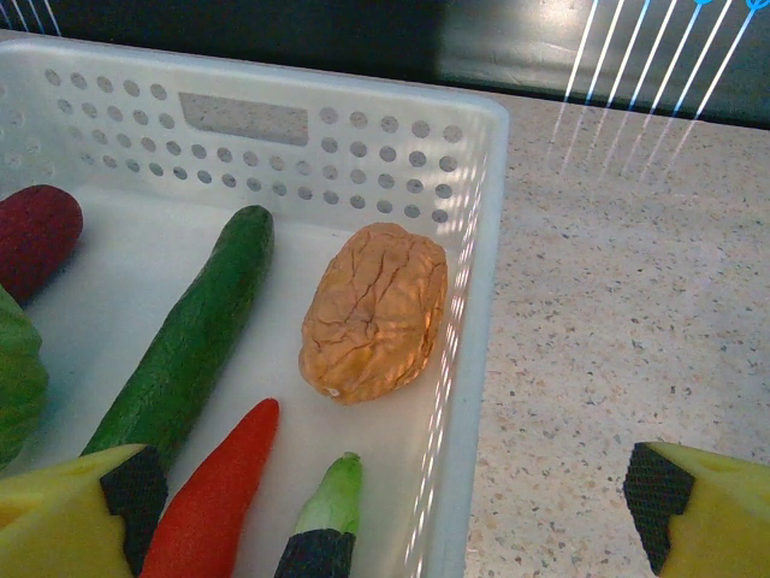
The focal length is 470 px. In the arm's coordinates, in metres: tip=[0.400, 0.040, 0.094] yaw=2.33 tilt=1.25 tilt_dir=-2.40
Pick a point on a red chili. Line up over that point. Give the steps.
Red chili: at (196, 536)
Spot straight below the gripper: below the picture
Offset right in the picture ~ -0.055 m
Offset up in the picture ~ 0.006 m
Picture right, in the arm's axes = (cos(yaw), sin(yaw)) = (cos(2.33), sin(2.33)) = (-0.688, 0.725)
Picture up, in the arm's axes = (-sin(yaw), cos(yaw)) = (-0.725, -0.688)
Move = offset right * picture right + offset up * picture up = -0.055 * (-0.688, 0.725) + 0.006 * (-0.725, -0.688) = (0.033, -0.044) m
Goal = tip + move = (0.400, 0.040) + (0.033, -0.044) = (0.433, -0.004) m
Length of the move = sqrt(0.033**2 + (-0.044)**2) = 0.055 m
Lined up to begin with (within 0.02 m)? 0.055 >= 0.02, so no
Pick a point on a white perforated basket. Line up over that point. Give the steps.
White perforated basket: at (164, 141)
Spot straight below the gripper: below the picture
Offset right in the picture ~ -0.122 m
Offset up in the picture ~ 0.197 m
Picture right, in the arm's axes = (cos(yaw), sin(yaw)) = (cos(2.33), sin(2.33)) = (-0.688, 0.725)
Picture up, in the arm's axes = (-sin(yaw), cos(yaw)) = (-0.725, -0.688)
Move = offset right * picture right + offset up * picture up = -0.122 * (-0.688, 0.725) + 0.197 * (-0.725, -0.688) = (-0.059, -0.224) m
Goal = tip + move = (0.400, 0.040) + (-0.059, -0.224) = (0.341, -0.184) m
Length of the move = sqrt((-0.059)**2 + (-0.224)**2) = 0.232 m
Lined up to begin with (within 0.02 m)? 0.232 >= 0.02, so no
